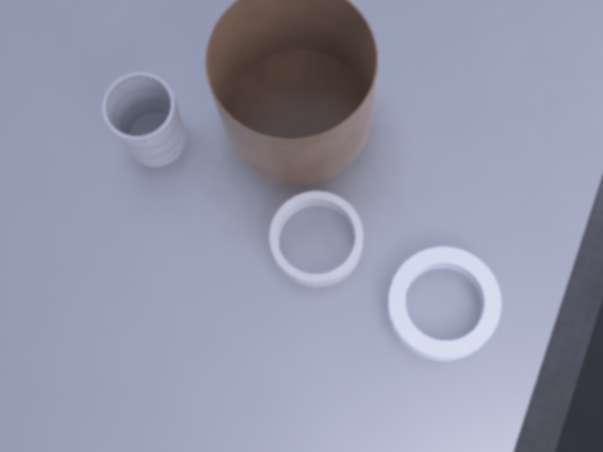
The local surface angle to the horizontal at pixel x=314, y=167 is 89 degrees.
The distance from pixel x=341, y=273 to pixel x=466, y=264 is 12 cm.
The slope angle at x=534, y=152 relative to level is 0 degrees.
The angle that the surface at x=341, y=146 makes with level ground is 89 degrees.
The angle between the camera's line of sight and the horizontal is 75 degrees.
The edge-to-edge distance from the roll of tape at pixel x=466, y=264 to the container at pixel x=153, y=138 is 25 cm.
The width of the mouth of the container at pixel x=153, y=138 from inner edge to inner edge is 6 cm.
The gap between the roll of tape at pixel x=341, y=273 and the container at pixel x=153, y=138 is 12 cm.
